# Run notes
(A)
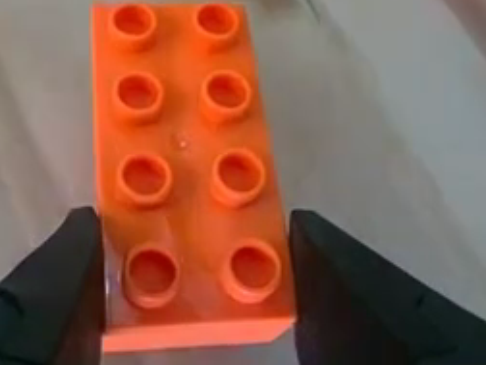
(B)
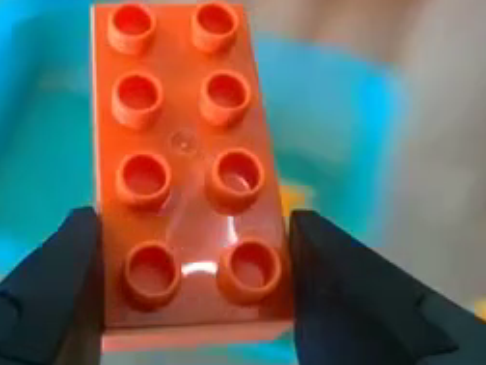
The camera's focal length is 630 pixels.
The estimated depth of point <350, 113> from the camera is 297mm.
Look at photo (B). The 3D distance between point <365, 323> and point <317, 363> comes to 17mm.
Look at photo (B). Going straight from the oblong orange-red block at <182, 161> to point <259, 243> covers 21mm.
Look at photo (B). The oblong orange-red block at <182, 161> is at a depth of 110mm.
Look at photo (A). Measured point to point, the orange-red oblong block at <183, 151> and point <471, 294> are 80mm apart.
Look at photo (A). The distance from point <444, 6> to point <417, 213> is 68mm.
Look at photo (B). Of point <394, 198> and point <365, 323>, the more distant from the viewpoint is point <394, 198>.
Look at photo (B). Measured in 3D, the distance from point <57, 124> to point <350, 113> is 148mm.
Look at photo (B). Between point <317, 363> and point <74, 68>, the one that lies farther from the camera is point <74, 68>.
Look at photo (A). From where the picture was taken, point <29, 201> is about 126mm away.
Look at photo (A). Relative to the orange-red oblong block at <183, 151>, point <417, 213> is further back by 47mm.
